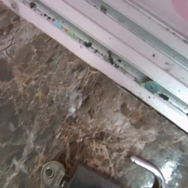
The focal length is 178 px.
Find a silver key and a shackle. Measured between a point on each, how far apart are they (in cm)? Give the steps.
Silver key: pixel (53, 176), depth ≈ 12.2 cm
Shackle: pixel (149, 184), depth ≈ 12.0 cm
Difference across the image ≈ 6.5 cm
Depth difference = 12.2 - 12.0 = 0.2 cm
Distance = √(difference across the image² + depth difference²) = √(6.5² + 0.2²) = 6.5 cm
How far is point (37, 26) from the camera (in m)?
0.123
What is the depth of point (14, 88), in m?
0.125
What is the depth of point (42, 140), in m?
0.125
